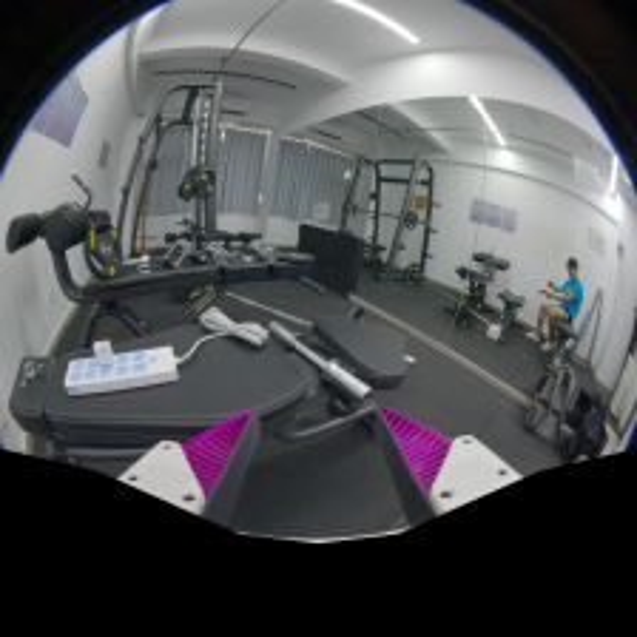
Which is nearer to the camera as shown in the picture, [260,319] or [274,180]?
[260,319]

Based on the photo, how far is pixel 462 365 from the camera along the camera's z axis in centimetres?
192.2

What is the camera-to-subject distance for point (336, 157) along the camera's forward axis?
16.107 ft

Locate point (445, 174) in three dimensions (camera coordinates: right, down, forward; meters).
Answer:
(2.634, -2.976, 4.060)

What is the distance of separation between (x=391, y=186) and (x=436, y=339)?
4.026 m

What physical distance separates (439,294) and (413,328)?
1.980 metres

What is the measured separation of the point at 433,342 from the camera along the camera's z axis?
2125mm

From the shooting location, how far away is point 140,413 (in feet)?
1.102

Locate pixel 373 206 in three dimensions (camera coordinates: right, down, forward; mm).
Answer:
(1291, -2609, 5336)

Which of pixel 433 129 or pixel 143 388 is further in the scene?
pixel 433 129

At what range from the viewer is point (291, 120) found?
3.335m

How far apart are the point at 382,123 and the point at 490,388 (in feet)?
15.546

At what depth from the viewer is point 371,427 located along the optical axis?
1166 mm

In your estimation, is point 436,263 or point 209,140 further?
point 436,263

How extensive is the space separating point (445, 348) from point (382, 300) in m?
1.198

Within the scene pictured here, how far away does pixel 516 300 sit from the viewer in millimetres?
2525

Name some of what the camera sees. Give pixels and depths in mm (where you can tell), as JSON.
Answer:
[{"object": "white power strip", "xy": [120, 368], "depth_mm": 388}, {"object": "black bench", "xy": [231, 376], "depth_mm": 501}, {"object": "seated person", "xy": [567, 294]}]

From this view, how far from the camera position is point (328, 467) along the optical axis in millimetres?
917
